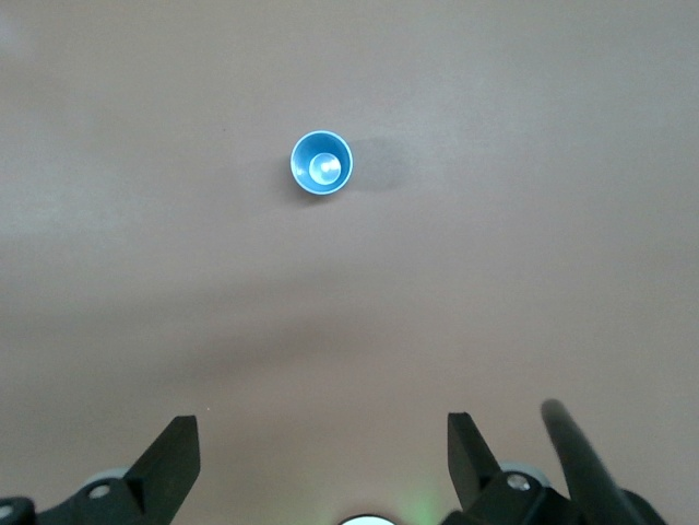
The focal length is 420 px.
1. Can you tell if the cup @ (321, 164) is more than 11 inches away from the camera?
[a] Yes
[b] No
a
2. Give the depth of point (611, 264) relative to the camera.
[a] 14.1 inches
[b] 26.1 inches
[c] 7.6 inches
b
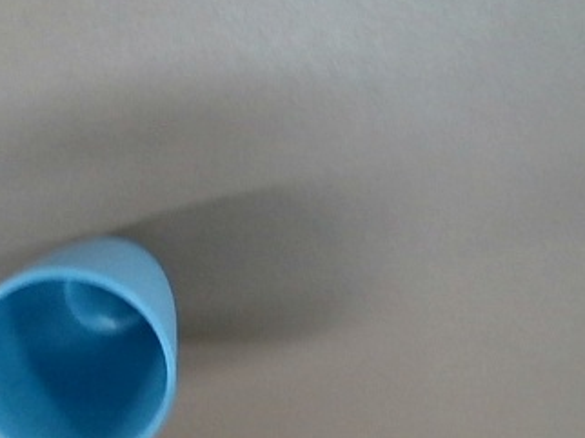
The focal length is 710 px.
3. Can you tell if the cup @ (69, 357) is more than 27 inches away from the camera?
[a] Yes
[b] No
b
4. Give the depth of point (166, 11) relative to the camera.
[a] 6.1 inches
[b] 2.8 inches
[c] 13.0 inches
c
